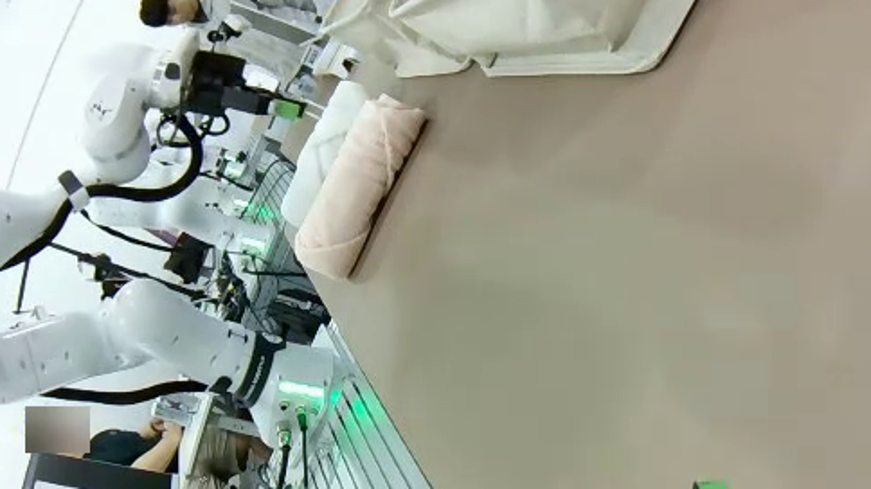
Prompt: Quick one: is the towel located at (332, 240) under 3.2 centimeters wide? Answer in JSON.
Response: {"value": false}

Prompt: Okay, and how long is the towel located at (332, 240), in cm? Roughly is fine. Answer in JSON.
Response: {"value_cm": 21}

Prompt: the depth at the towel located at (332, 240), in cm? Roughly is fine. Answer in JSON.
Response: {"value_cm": 71}

